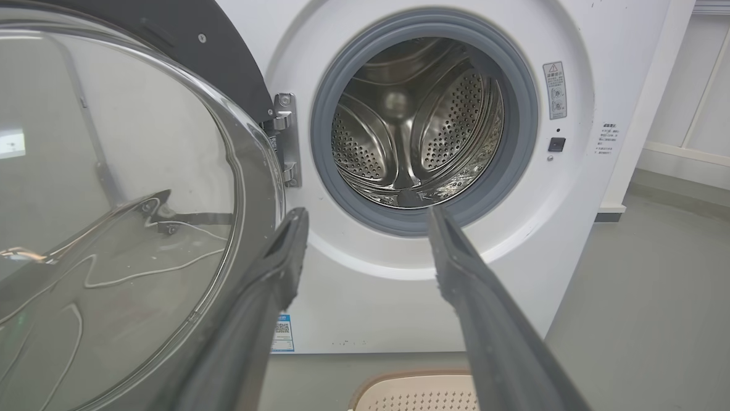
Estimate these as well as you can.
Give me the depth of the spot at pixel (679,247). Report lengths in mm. Somewhere near 1027 millimeters.
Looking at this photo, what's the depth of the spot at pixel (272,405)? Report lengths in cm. Roughly 57.3 centimeters.
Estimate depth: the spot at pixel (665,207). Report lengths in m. Roughly 1.293 meters from the viewpoint.
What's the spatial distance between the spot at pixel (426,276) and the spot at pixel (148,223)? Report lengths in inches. Estimated: 16.9 inches.
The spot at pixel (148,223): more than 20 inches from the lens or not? No
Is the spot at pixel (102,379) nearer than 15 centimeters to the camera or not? No
